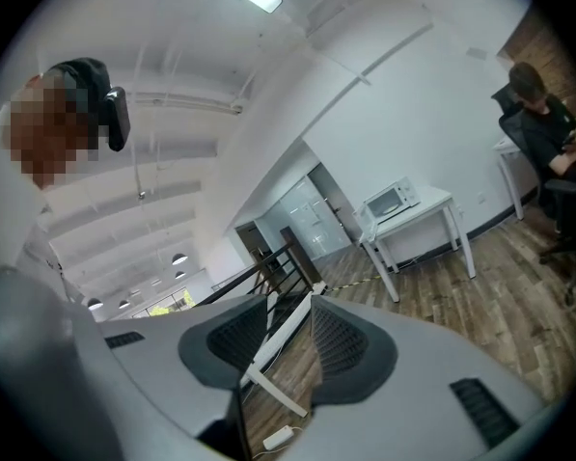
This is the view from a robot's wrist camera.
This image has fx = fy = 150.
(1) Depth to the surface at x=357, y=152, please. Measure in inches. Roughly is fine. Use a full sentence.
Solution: The distance between the lens and the surface at x=357, y=152 is 56in.
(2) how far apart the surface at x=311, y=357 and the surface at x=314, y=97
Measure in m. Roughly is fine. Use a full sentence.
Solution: The actual distance between the surface at x=311, y=357 and the surface at x=314, y=97 is close to 2.93m.
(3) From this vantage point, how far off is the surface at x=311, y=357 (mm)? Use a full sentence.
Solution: The surface at x=311, y=357 lies at roughly 1255mm from the camera.
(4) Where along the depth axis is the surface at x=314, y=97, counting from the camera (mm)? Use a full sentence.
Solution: The distance from the camera to the surface at x=314, y=97 is 1364mm.
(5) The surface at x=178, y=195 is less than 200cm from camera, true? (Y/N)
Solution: N
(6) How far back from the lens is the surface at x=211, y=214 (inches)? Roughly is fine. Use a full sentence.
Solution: From the viewpoint of this photo, the surface at x=211, y=214 is 156in away.
